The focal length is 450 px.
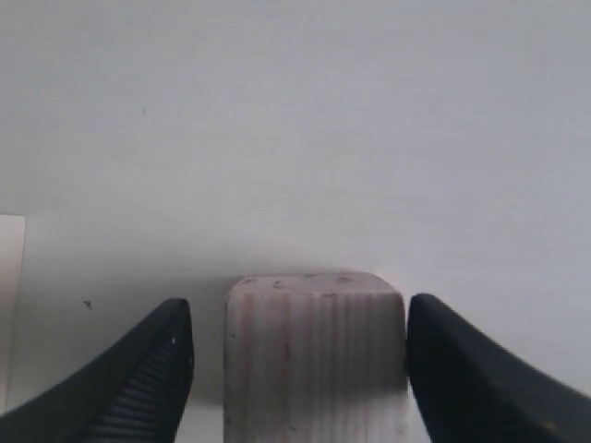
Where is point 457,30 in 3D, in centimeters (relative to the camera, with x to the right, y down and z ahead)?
(6.3, -6.6, 17.7)

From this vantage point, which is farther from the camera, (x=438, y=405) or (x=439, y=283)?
(x=439, y=283)

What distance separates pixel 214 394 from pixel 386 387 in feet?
0.250

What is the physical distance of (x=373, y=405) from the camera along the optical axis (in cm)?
12.1

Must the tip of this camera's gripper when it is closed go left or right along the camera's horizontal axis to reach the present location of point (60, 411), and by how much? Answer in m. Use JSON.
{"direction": "left", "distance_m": 0.037}

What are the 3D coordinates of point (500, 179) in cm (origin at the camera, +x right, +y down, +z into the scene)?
(7.8, -0.9, 17.2)

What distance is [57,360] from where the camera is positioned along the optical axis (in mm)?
172

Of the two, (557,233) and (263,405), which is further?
(557,233)

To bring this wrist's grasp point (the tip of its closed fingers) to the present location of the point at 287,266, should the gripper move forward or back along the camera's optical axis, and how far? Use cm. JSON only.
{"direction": "forward", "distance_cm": 5.2}

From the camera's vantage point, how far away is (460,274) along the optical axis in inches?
6.72

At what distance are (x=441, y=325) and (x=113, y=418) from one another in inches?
2.57

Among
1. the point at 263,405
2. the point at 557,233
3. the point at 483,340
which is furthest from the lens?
the point at 557,233

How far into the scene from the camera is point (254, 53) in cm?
17.8

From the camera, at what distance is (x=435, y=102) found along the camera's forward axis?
0.574 feet

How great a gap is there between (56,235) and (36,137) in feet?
0.128

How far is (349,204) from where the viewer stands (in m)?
0.173

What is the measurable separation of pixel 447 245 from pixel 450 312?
7.1 centimetres

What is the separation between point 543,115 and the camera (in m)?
0.174

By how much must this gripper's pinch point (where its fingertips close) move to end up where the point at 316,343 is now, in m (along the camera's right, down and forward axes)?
(0.004, 0.004, 0.002)

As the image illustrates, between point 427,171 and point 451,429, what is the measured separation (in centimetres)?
10.1

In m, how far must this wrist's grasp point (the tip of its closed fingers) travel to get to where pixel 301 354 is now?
0.007

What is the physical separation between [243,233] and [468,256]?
8.5cm

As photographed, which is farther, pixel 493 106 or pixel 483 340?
pixel 493 106

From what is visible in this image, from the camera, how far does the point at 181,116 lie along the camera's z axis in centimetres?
17.7

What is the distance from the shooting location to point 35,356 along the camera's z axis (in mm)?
173

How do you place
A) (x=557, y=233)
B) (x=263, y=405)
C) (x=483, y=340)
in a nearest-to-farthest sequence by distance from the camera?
1. (x=483, y=340)
2. (x=263, y=405)
3. (x=557, y=233)

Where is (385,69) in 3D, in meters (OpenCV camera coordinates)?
(0.035, -0.052, 0.176)
